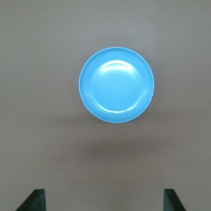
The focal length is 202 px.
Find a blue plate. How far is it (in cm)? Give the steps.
Location: (116, 85)
Opposite edges: (89, 58), (143, 111)
Apparent span = √((143 − 89)² + (111 − 58)²) = 76 px
True span ≈ 19.7 cm
Depth = focal length × true span / apparent span = 202 × 19.7 / 76 = 52.4 cm
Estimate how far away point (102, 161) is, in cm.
59.3
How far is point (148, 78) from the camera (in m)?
0.523
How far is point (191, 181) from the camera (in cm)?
60.3
